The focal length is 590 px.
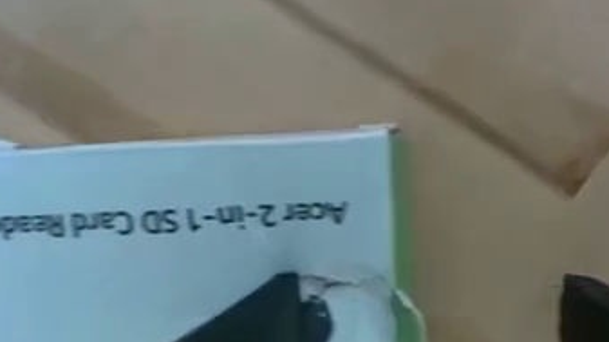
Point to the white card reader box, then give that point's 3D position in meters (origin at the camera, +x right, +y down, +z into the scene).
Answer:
[172,272], at (-0.022, 0.017, 0.103)

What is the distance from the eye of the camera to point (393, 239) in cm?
9.7

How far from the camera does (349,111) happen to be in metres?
0.10

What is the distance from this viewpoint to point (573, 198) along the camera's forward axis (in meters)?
0.10

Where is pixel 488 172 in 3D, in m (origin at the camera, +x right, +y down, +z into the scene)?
(0.032, 0.000, 0.098)

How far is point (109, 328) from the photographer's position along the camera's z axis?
4.22 inches

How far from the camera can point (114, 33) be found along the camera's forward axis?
108mm

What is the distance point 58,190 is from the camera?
0.345 ft

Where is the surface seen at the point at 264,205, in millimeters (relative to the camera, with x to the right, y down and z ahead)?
(-6, 6, 98)

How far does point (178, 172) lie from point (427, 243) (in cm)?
4.4

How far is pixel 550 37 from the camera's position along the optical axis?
92 mm

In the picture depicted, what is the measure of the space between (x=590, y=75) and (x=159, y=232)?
0.08 m

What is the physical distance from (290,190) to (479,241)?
0.03 m

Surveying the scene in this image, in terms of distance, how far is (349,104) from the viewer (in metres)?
0.10

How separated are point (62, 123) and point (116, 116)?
0.035 feet
